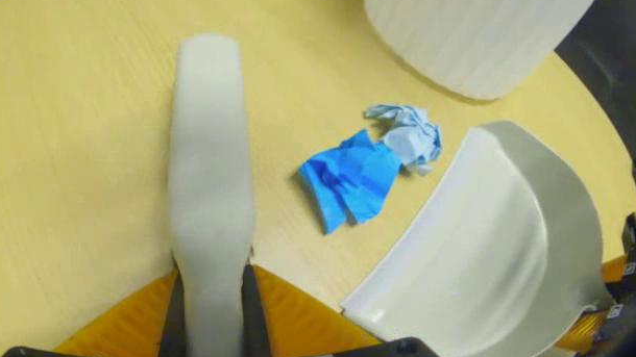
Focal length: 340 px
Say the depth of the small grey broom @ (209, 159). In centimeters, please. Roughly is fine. Looks like 14 cm.
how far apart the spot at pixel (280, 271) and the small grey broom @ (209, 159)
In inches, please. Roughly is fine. It's about 4 in.
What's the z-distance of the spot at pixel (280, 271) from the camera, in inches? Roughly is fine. Roughly 7 in from the viewpoint.
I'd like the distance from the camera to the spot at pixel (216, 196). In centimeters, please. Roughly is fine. Estimated at 14 cm.
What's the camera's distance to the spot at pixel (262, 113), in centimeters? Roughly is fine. 23 cm from the camera.
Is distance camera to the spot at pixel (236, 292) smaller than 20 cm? Yes.
